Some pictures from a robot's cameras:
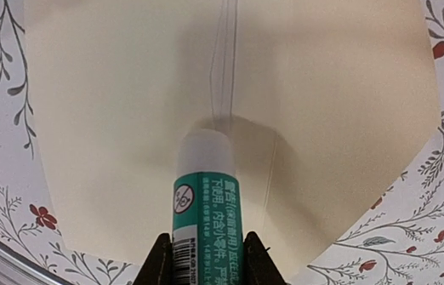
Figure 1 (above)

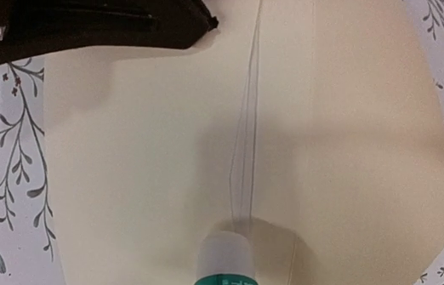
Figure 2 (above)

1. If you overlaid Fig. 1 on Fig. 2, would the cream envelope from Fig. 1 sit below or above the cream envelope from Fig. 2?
above
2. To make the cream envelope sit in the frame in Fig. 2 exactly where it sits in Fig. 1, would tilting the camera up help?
no
